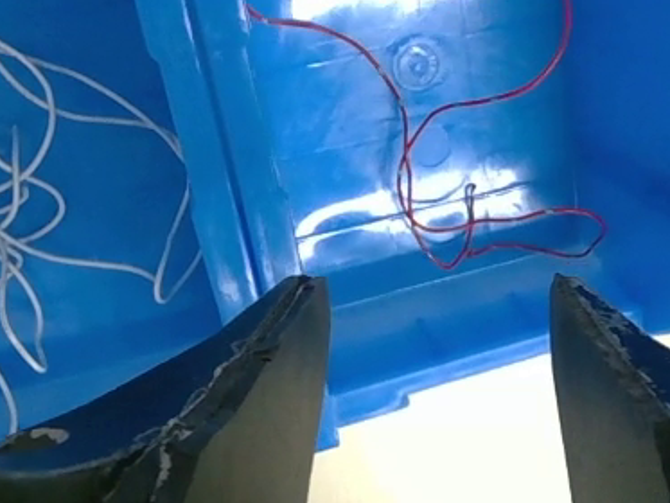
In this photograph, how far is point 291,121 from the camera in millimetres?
298

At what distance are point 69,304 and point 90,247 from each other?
0.080 feet

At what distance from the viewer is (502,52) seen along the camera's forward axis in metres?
0.300

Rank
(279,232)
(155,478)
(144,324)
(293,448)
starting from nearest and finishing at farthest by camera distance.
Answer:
(155,478) → (293,448) → (279,232) → (144,324)

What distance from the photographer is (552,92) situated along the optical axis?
30.8 cm

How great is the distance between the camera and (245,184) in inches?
7.50

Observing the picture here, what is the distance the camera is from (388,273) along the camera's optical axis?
0.326 metres

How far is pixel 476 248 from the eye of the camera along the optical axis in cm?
32.7

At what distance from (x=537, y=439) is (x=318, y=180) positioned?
17.6 cm

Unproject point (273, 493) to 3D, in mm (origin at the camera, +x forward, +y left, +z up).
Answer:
(106, 7, -31)

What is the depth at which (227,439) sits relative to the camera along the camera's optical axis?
85 millimetres

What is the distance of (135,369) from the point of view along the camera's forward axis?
317 mm

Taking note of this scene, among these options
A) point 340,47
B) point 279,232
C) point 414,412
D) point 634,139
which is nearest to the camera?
point 279,232

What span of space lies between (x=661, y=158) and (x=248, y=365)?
0.200m

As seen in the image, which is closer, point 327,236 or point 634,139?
point 634,139

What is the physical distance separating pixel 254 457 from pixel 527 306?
0.736 ft

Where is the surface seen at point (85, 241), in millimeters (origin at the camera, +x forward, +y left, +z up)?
(299, 89, 4)

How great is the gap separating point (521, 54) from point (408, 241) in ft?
0.292

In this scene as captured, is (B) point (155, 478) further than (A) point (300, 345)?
No

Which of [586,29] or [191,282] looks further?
[191,282]

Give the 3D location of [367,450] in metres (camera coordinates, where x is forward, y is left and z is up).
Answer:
(0.366, -0.016, -0.091)

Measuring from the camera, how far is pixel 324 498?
0.371 meters
